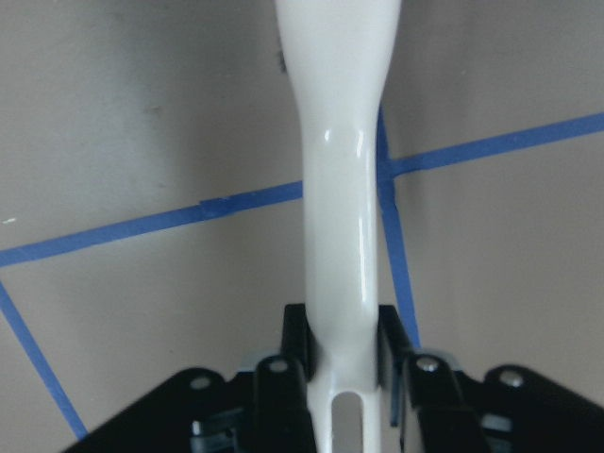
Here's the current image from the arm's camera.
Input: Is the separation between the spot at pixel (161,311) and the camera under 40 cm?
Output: Yes.
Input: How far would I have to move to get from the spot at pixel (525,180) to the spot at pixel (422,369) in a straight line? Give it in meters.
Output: Roughly 0.171 m in a straight line.
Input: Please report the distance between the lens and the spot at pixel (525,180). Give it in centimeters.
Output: Depth: 24.3 cm.
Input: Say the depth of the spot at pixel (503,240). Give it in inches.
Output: Its depth is about 10.1 in.
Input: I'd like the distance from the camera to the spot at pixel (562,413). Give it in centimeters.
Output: I'd estimate 9.3 cm.
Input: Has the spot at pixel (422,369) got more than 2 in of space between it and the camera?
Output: Yes.
